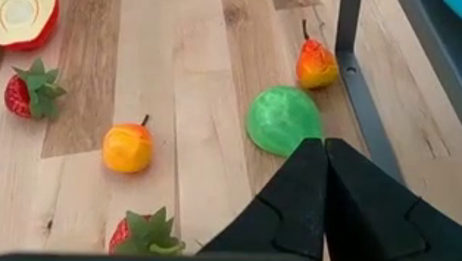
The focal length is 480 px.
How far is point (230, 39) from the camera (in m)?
0.39
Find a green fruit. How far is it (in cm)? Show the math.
Pixel: (283, 118)
Endpoints: (251, 136), (313, 103)
Size in the image = √((313 − 251)² + (136 − 103)²) = 70 px
Actual size ≈ 4.7 cm
Depth = focal length × actual size / size in the image = 480 × 4.7 / 70 = 32.2 cm
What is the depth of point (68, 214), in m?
0.29
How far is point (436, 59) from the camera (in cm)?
18.7
